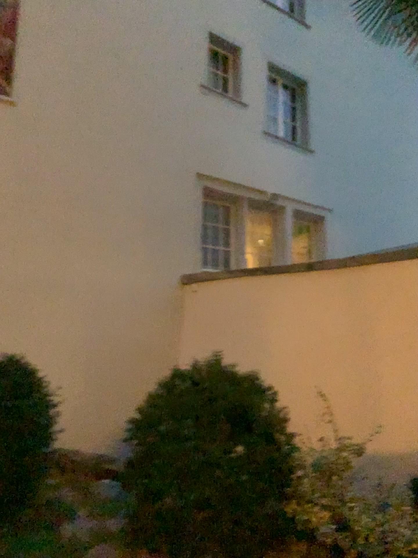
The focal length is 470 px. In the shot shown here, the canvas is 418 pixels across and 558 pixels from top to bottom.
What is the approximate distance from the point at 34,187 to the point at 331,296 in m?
3.24

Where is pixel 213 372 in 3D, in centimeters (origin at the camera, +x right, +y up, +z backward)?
(3, -56, -263)

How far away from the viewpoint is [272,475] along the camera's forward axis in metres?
2.28

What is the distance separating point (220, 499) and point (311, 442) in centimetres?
250

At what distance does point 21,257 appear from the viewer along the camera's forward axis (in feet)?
15.4

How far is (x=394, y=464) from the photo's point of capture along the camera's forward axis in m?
3.95

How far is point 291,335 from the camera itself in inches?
192

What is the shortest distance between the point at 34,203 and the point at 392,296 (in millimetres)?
3649

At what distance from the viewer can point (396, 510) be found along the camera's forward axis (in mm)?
2217

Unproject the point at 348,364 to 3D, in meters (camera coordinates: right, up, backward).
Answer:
(1.33, -0.86, -4.43)

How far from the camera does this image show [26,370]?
109 inches

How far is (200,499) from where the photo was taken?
2.24m

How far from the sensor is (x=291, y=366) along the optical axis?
4.79 meters

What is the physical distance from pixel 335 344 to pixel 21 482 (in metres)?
3.03

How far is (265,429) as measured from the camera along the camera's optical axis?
2.40 m

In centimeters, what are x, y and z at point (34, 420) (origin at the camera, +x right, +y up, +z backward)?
(-100, -85, -269)

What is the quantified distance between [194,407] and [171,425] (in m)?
0.14
